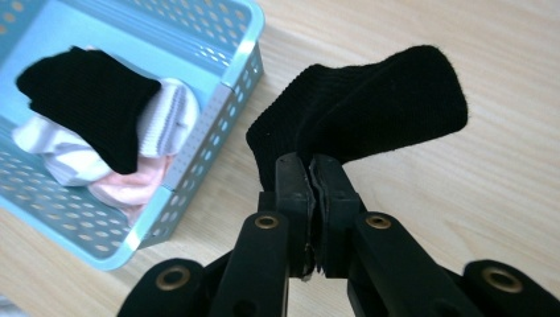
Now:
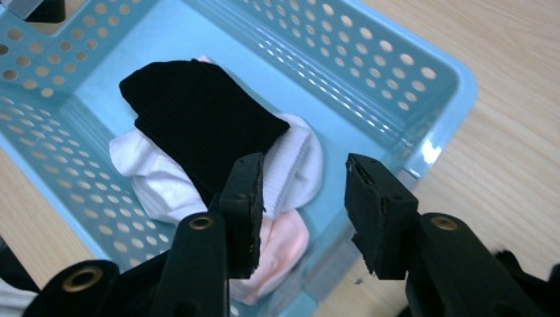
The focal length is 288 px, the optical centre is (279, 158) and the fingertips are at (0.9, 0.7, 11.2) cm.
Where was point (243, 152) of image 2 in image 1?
[126, 111]
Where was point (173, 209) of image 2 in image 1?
[80, 172]
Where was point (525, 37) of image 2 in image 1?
out of view
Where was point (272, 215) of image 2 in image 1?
[157, 155]
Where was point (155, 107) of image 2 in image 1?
[46, 91]
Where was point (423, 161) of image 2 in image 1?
[232, 72]
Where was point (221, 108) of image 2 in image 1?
[102, 81]
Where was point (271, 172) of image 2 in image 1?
[152, 122]
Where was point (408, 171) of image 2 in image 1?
[223, 83]
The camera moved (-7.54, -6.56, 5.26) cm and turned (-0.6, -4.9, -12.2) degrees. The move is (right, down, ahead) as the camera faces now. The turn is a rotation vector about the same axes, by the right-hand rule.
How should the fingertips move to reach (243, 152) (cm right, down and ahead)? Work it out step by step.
Same point in image 1: (126, 111)
Lens distortion: small
Without the rotation = (126, 111) rotated by (0.6, 4.9, 12.2) degrees = (169, 82)
Disparity in x = 169 - 243 = -74 px
Pixels from centre = 169 - 279 = -110 px
Depth = (focal length · move right - pixels from centre · move ahead) / disparity = (288 · (-7.54) - (-110) · 5.26) / (-74) = (-2171.52 - (-578.6)) / (-74) = -1592.92 / (-74) = 21.5 cm
Right of the camera = (x - centre x) · depth / focal length = (243 - 279) · 21.5 / 288 = -2.7 cm
Down from the camera = (y - centre y) · depth / focal length = (152 - 158) · 21.5 / 288 = -0.4 cm
From the fingertips = (right, down, depth) - fingertips = (-2.7, -0.4, 21.5) - (0.9, 0.7, 11.2) = (-3.6, -1.1, 10.3) cm
Would the fingertips close on that exact spot? no
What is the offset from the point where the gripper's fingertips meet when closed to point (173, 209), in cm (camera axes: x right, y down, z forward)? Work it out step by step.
Same point in image 1: (80, 172)
Lens distortion: small
Without the rotation = (80, 172) rotated by (0.6, 4.9, 12.2) degrees = (116, 131)
Disparity in y = 131 - 209 = -78 px
Pixels from centre = 131 - 158 = -27 px
Depth = (focal length · move down - pixels from centre · move ahead) / disparity = (288 · (-6.56) - (-27) · 5.26) / (-78) = (-1889.28 - (-142.02)) / (-78) = -1747.26 / (-78) = 22.4 cm
Right of the camera = (x - centre x) · depth / focal length = (173 - 279) · 22.4 / 288 = -8.2 cm
Down from the camera = (y - centre y) · depth / focal length = (209 - 158) · 22.4 / 288 = 4.0 cm
From the fingertips = (right, down, depth) - fingertips = (-8.2, 4.0, 22.4) - (0.9, 0.7, 11.2) = (-9.1, 3.3, 11.2) cm
Would the fingertips close on that exact spot? no
